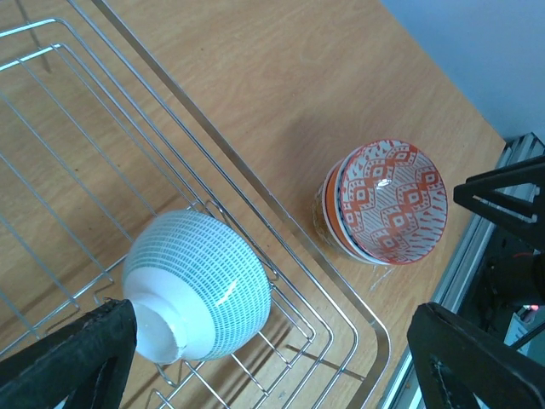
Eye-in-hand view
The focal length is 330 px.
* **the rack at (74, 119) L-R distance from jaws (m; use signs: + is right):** -0.191
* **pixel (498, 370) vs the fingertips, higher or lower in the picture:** lower
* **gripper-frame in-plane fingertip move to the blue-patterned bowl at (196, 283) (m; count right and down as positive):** [-0.046, 0.058]
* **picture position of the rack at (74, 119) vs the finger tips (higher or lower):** higher
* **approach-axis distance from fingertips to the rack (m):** 0.244
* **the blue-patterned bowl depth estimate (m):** 0.198
